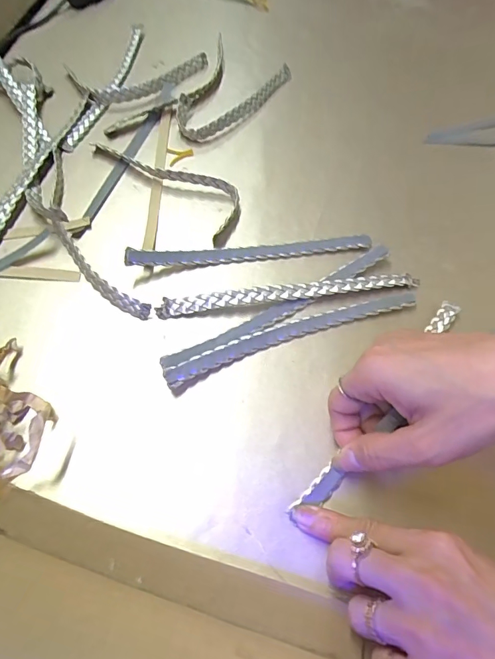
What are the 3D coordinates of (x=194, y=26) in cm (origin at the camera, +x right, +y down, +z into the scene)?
(-5.5, -31.2, 44.2)

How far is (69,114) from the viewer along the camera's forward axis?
1.284 ft

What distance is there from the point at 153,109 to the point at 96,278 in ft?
0.62

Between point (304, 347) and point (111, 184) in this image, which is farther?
point (111, 184)

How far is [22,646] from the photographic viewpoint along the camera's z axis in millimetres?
147

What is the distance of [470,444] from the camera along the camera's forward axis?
206mm

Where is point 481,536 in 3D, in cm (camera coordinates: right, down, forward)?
(13.6, 12.1, 25.0)

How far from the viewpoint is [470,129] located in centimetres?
41.5

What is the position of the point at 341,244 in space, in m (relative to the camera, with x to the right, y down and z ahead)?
(0.074, -0.067, 0.340)

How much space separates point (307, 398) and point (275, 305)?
70 millimetres

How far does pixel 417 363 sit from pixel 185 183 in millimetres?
239

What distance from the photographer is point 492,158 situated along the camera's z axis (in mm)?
402

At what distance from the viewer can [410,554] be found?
0.20m

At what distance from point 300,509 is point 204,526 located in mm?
56

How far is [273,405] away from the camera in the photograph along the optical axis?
281mm

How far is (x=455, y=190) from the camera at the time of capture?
0.38 m

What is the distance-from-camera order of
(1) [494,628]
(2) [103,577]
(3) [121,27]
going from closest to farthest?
(1) [494,628] → (2) [103,577] → (3) [121,27]

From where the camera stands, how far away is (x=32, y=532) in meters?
0.23

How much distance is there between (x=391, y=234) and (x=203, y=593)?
0.29 metres

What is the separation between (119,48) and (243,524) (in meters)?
0.46

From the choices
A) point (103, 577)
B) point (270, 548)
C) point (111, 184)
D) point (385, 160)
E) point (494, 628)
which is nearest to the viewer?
point (494, 628)

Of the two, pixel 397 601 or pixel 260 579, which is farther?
pixel 260 579

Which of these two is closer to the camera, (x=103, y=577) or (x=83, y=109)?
(x=103, y=577)
